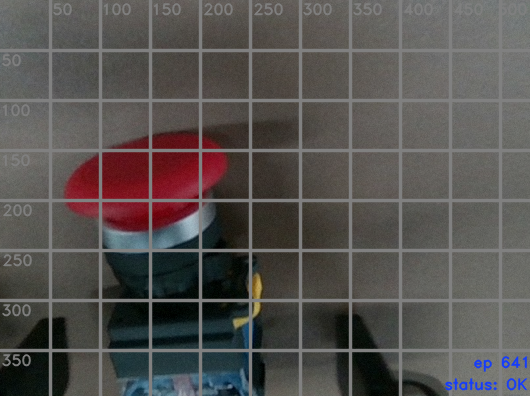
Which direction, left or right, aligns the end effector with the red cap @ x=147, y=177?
Left.

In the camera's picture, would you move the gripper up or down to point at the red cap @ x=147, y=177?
Up.

